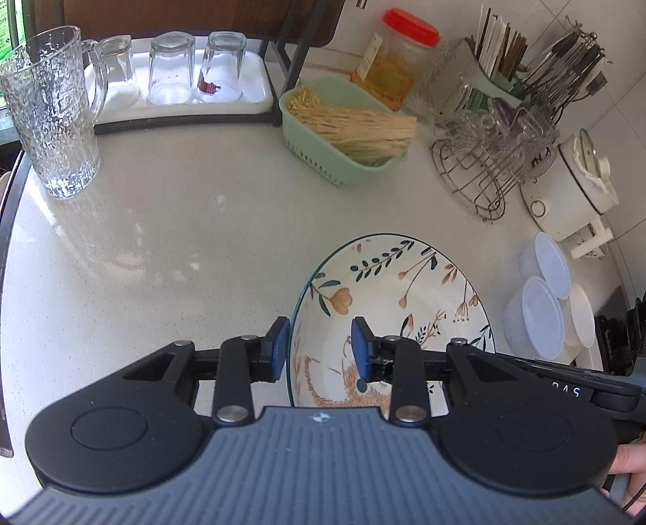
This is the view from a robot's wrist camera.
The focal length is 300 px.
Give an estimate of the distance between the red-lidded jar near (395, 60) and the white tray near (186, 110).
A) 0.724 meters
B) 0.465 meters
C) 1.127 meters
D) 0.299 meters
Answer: D) 0.299 meters
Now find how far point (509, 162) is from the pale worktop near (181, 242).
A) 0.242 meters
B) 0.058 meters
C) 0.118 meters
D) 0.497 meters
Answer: D) 0.497 meters
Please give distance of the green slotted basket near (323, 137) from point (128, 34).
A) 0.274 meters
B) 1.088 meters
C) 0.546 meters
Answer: A) 0.274 meters
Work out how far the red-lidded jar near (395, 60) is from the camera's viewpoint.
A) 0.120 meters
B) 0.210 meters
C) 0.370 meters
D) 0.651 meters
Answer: C) 0.370 meters
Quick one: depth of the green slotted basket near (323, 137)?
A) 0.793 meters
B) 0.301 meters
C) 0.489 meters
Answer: B) 0.301 meters
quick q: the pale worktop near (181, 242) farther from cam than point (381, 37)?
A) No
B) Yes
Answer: A) No
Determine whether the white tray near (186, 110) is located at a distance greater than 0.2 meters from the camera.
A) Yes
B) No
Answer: A) Yes
